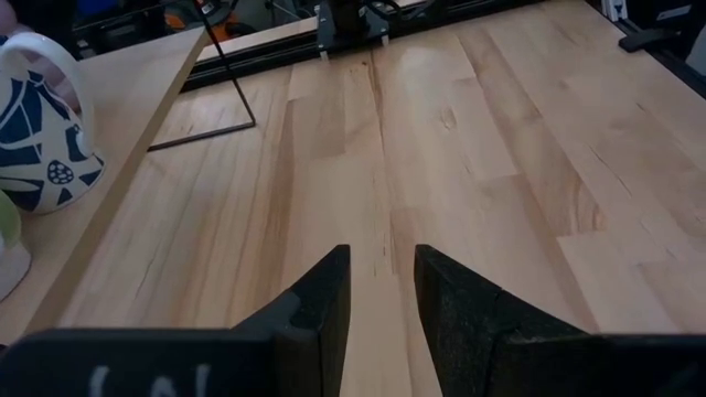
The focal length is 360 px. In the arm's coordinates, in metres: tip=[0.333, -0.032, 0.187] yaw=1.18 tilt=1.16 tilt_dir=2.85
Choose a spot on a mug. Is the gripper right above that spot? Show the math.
Mug: at (52, 167)
Spot straight below the gripper: below the image
Gap right in the image: about -0.216 m
Gap up in the image: about 0.118 m
Image right, in the arm's axes = (cos(yaw), sin(yaw)) = (cos(1.18), sin(1.18)) = (0.381, 0.925)
Image up, in the arm's axes = (-sin(yaw), cos(yaw)) = (-0.925, 0.381)
Move = gap right * image right + gap up * image up = -0.216 * (0.381, 0.925) + 0.118 * (-0.925, 0.381) = (-0.191, -0.155) m
Goal = tip + move = (0.333, -0.032) + (-0.191, -0.155) = (0.142, -0.187) m
Length of the move = sqrt((-0.191)^2 + (-0.155)^2) = 0.246 m
Lined up (within 0.02 m)? 0.246 >= 0.02, so no
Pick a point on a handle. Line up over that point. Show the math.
Handle: at (25, 42)
Spot straight below the gripper: below the image
Gap right in the image: about -0.187 m
Gap up in the image: about 0.141 m
Image right, in the arm's axes = (cos(yaw), sin(yaw)) = (cos(1.18), sin(1.18)) = (0.381, 0.925)
Image up, in the arm's axes = (-sin(yaw), cos(yaw)) = (-0.925, 0.381)
Move = gap right * image right + gap up * image up = -0.187 * (0.381, 0.925) + 0.141 * (-0.925, 0.381) = (-0.202, -0.119) m
Goal = tip + move = (0.333, -0.032) + (-0.202, -0.119) = (0.131, -0.151) m
Length of the move = sqrt((-0.202)^2 + (-0.119)^2) = 0.234 m
Lined up to begin with (within 0.02 m)? 0.234 >= 0.02, so no
